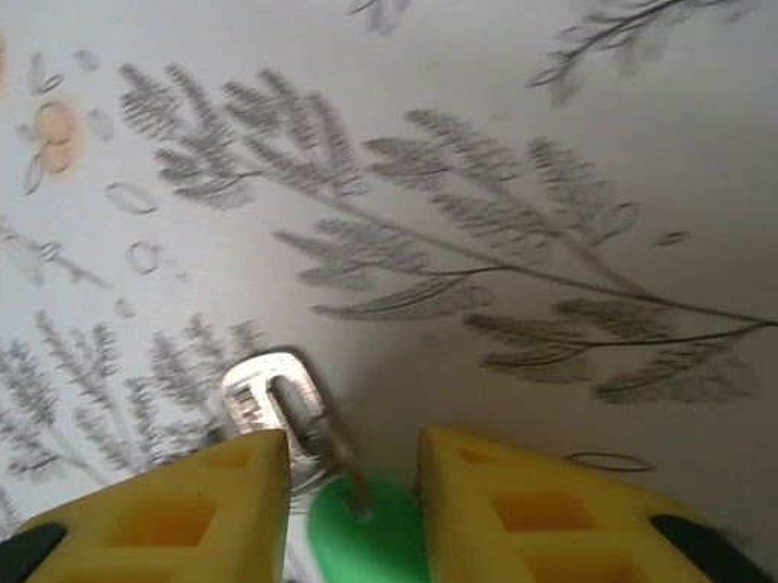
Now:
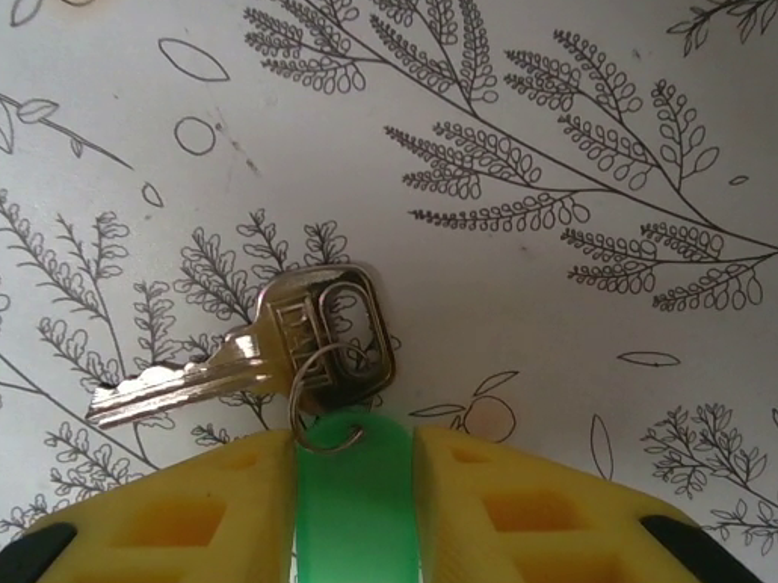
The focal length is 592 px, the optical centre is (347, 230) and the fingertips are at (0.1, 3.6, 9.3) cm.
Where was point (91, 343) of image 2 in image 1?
[109, 427]
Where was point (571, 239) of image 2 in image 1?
[477, 324]
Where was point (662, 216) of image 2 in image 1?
[580, 292]
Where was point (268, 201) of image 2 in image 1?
[200, 307]
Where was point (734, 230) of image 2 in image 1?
[685, 301]
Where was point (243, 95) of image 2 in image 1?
[168, 220]
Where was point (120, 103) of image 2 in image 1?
[94, 239]
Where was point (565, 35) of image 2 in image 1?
[418, 114]
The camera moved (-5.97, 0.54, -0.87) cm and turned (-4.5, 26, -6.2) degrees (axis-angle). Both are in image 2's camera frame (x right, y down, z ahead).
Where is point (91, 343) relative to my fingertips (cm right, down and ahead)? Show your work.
In image 1: (109, 427)
Lens distortion: small
Corrected for the turn = (109, 427) rotated by (4.5, -26, 6.2) degrees = (-323, 387)
Disparity in x = -323 - 91 = -414 px
Pixels from centre = -323 - 347 = -670 px
Depth = (focal length × move right - pixels from centre × move ahead) / disparity = (592 × (-5.97) - (-670) × (-0.87)) / (-414) = (-3534.24 - 582.9) / (-414) = -4117.14 / (-414) = 9.9 cm
Right of the camera = (x - centre x) × depth / focal length = (91 - 347) × 9.9 / 592 = -4.3 cm
Down from the camera = (y - centre y) × depth / focal length = (343 - 230) × 9.9 / 592 = 1.9 cm
From the fingertips = (right, down, depth) - fingertips = (-4.3, 1.9, 9.9) - (0.1, 3.6, 9.3) = (-4.4, -1.7, 0.6) cm
Would the fingertips close on that exact spot? maybe
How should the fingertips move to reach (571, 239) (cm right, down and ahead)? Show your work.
In image 1: (477, 324)
Lens distortion: small
Corrected for the turn = (477, 324) rotated by (4.5, -26, 6.2) degrees = (196, 275)
Disparity in x = 196 - 571 = -375 px
Pixels from centre = 196 - 347 = -151 px
Depth = (focal length × move right - pixels from centre × move ahead) / disparity = (592 × (-5.97) - (-151) × (-0.87)) / (-375) = (-3534.24 - 131.37) / (-375) = -3665.61 / (-375) = 9.8 cm
Right of the camera = (x - centre x) × depth / focal length = (571 - 347) × 9.8 / 592 = 3.7 cm
Down from the camera = (y - centre y) × depth / focal length = (239 - 230) × 9.8 / 592 = 0.1 cm
From the fingertips = (right, down, depth) - fingertips = (3.7, 0.1, 9.8) - (0.1, 3.6, 9.3) = (3.6, -3.5, 0.5) cm
Would the fingertips close on that exact spot? no
